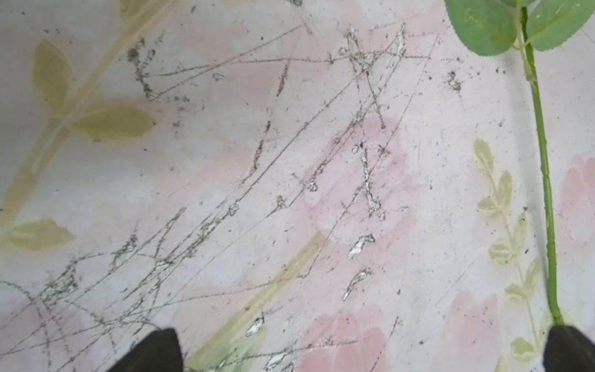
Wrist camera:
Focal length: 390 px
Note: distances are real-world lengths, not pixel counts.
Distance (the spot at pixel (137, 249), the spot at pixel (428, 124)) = 16.4 centimeters.
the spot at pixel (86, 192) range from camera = 18.0 centimeters.
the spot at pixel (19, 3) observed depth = 16.4 centimeters.
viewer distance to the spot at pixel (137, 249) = 18.9 centimeters.
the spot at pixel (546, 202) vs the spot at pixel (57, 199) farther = The spot at pixel (546, 202).
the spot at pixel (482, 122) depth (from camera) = 24.1 centimeters.
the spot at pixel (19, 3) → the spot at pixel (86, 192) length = 7.3 centimeters.
